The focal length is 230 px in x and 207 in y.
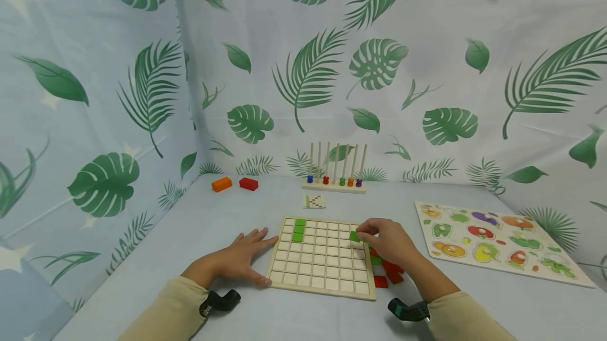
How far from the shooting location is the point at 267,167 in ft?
2.725

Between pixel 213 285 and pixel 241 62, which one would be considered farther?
pixel 241 62

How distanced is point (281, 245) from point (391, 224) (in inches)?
10.14

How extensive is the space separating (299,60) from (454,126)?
477 millimetres

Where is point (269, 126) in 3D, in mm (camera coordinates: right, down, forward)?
(-79, -155, 725)

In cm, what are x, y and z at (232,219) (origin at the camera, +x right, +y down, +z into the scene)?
(-17.3, 15.1, 64.1)

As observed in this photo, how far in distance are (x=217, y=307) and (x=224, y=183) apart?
43.1 centimetres

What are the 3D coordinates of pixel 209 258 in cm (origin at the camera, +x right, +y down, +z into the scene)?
(-16.8, 19.2, 45.2)

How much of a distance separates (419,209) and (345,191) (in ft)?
0.730

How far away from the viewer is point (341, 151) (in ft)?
2.441

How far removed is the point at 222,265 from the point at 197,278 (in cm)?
5.0

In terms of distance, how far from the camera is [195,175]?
2.704 feet

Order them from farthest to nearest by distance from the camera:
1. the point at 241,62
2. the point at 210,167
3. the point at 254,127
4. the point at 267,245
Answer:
the point at 210,167
the point at 254,127
the point at 241,62
the point at 267,245

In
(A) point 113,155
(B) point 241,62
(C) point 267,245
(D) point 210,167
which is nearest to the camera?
(A) point 113,155

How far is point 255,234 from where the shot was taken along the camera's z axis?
579mm

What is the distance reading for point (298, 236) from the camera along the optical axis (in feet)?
1.895

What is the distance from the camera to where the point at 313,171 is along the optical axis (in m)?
0.776

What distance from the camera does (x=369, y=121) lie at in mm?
669

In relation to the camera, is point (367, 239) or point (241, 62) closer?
point (367, 239)

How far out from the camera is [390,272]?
0.488 meters

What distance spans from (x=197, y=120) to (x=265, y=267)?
1.772ft

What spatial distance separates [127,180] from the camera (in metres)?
0.479
